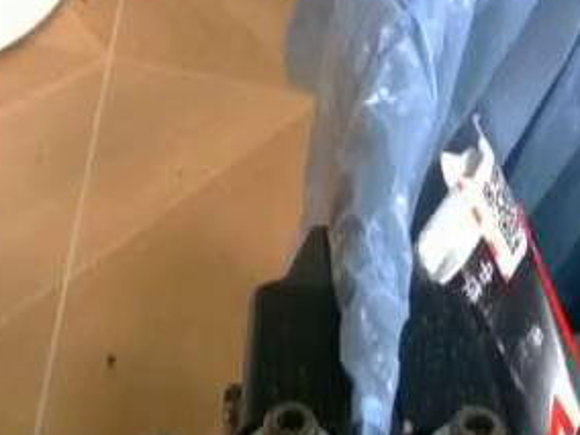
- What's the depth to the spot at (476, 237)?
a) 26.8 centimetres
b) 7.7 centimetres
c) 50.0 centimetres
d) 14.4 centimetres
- d
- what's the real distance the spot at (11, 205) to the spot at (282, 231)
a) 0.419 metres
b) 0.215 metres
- b
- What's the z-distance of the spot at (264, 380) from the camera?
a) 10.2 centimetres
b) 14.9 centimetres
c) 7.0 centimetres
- a
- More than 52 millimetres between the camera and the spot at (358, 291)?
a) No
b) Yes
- b
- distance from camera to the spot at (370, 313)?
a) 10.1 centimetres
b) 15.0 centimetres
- a
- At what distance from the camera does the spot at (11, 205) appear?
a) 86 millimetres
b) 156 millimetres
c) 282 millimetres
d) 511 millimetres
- d
